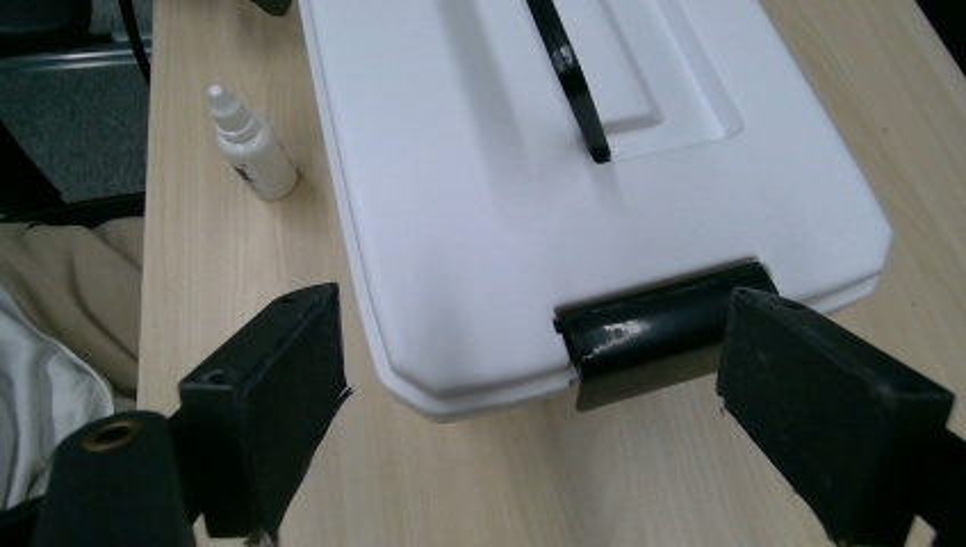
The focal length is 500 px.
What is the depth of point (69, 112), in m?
1.030
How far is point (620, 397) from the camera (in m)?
0.161
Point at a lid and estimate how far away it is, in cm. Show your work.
Position in the image: (547, 181)
Endpoints: (339, 217), (825, 114)
Apparent size = sqrt((825 - 339)**2 + (217 - 114)**2) = 497 px
Actual size ~ 17.8 cm
Depth = focal length * actual size / apparent size = 500 * 17.8 / 497 = 17.9 cm
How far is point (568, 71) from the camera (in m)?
0.157
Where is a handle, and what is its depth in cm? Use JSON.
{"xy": [570, 74], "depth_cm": 15.7}
